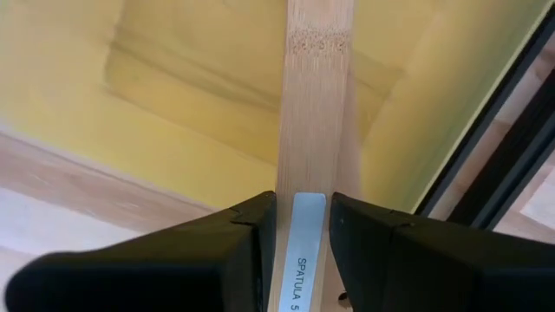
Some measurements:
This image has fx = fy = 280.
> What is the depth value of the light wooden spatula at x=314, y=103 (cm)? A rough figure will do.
approx. 10 cm
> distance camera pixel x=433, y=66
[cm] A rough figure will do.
approx. 18 cm
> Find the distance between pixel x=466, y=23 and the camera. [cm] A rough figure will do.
approx. 17 cm
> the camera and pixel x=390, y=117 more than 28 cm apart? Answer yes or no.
no
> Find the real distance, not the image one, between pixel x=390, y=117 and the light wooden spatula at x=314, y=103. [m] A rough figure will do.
approx. 0.11 m
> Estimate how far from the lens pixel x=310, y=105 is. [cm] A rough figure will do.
approx. 10 cm
